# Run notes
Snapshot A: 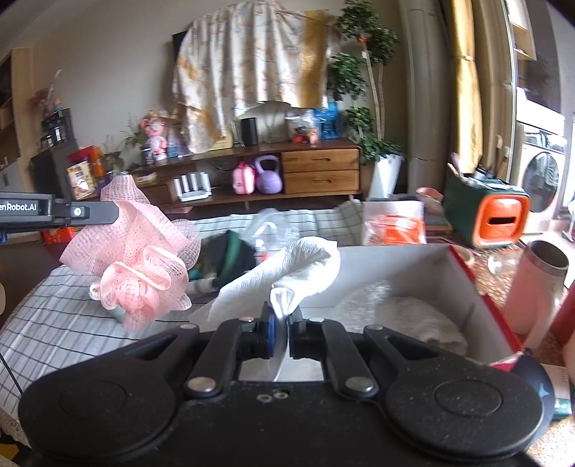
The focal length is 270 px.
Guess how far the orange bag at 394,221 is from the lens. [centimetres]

48 centimeters

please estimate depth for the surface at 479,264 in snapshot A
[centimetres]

45 centimeters

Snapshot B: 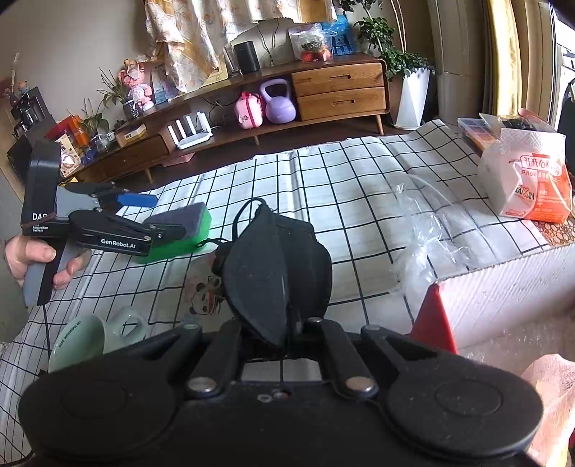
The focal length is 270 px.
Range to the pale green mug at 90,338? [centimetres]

20 centimeters

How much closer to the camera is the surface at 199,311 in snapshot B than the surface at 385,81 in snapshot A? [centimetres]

127 centimeters

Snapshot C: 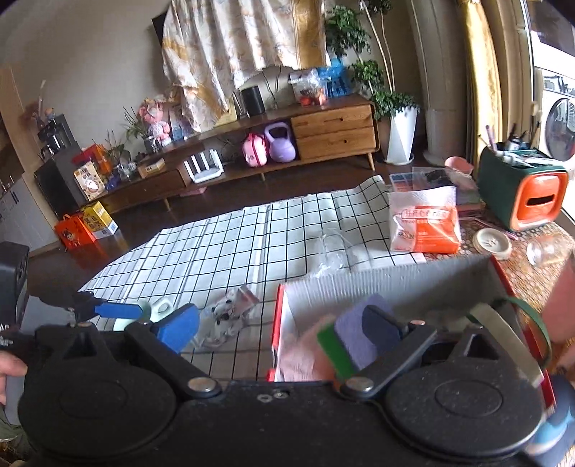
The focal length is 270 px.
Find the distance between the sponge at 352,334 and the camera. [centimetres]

24 centimeters

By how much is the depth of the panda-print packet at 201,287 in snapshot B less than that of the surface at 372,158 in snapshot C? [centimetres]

149 centimeters

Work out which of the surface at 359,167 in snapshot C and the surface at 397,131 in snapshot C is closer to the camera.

the surface at 397,131 in snapshot C

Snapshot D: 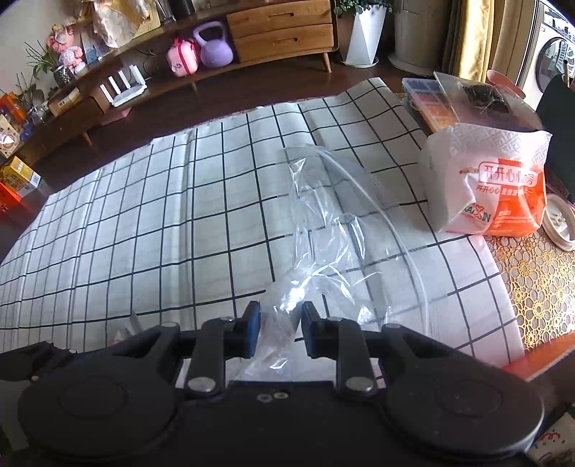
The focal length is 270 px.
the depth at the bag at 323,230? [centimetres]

25 centimeters

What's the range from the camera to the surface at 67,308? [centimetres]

26 centimeters

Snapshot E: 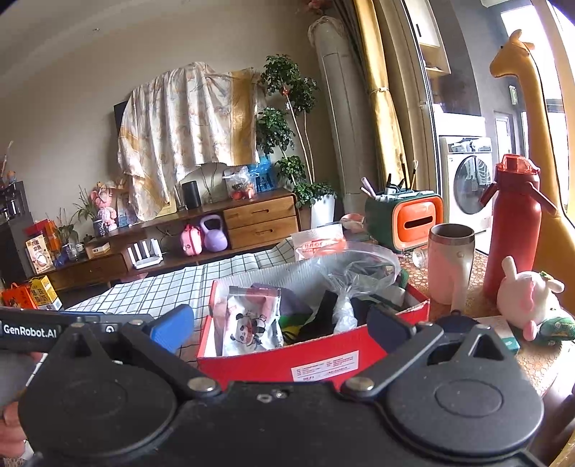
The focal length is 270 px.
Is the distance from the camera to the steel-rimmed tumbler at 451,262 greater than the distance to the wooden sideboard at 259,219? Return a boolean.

false

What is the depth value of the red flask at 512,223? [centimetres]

33 centimeters

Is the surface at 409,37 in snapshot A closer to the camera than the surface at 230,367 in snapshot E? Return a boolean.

false

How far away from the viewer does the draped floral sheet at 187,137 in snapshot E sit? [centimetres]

183 centimeters

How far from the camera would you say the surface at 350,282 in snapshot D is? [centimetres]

22 centimeters

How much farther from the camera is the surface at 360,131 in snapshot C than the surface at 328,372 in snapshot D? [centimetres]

133 centimeters

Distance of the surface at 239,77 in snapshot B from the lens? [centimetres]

138 centimeters

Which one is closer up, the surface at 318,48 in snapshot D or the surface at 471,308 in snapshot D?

the surface at 471,308 in snapshot D

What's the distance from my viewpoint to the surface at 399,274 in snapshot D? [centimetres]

21 centimeters

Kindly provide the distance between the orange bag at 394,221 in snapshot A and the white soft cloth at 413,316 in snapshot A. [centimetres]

22 centimeters

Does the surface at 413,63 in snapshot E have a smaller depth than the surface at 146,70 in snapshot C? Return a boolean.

true

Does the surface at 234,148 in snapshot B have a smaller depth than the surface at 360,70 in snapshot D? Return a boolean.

false

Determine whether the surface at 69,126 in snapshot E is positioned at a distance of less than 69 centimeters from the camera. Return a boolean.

false

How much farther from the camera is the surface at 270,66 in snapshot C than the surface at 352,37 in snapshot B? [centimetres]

32 centimeters

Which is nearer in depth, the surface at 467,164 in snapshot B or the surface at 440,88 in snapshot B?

the surface at 467,164 in snapshot B

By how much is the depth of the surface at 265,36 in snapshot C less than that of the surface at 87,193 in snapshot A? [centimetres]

60 centimeters

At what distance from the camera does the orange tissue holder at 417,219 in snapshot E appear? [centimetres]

63 centimeters

